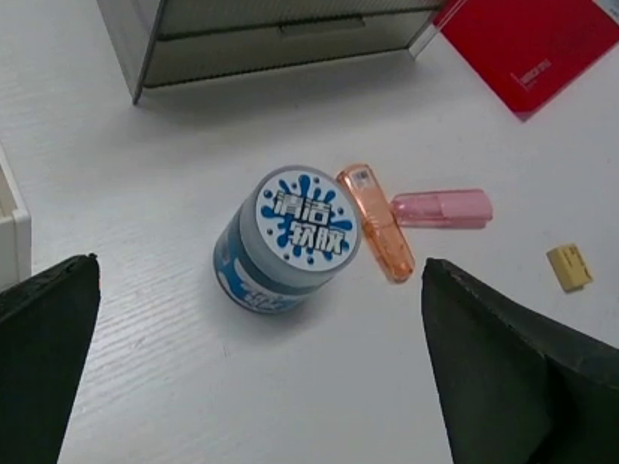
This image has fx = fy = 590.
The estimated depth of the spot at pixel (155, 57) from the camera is 13.6 in.
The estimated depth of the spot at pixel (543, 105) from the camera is 21.4 in.
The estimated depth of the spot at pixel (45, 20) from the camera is 14.6 in.
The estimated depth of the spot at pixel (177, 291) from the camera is 13.3 in.
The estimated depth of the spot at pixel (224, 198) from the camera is 14.7 in.
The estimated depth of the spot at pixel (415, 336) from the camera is 15.4 in.
